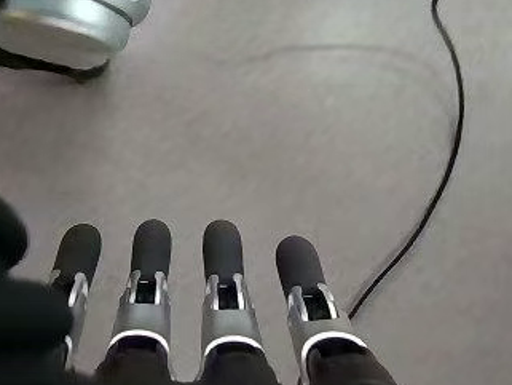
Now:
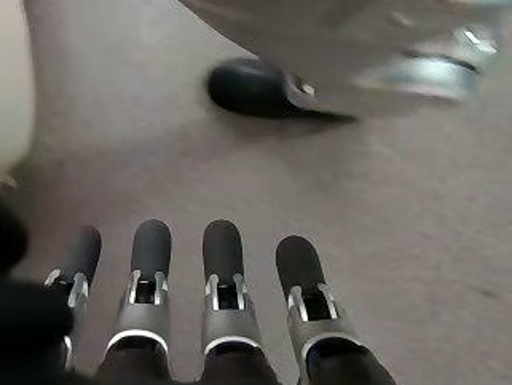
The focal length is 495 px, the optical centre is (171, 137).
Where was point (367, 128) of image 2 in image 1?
[93, 94]
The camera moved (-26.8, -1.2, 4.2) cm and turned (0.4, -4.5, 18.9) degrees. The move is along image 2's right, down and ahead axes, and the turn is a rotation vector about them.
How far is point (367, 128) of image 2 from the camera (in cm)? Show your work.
In image 1: (93, 94)
Lens distortion: small
Without the rotation = (93, 94) rotated by (-0.4, 4.5, -18.9) degrees = (123, 119)
Disparity in x = 123 - 367 = -244 px
Pixels from centre = 123 - 171 = -48 px
Depth = (focal length * move right - pixels from centre * move ahead) / disparity = (495 * (-26.8) - (-48) * 4.2) / (-244) = (-13266 - (-201.6)) / (-244) = -13064.4 / (-244) = 53.5 cm
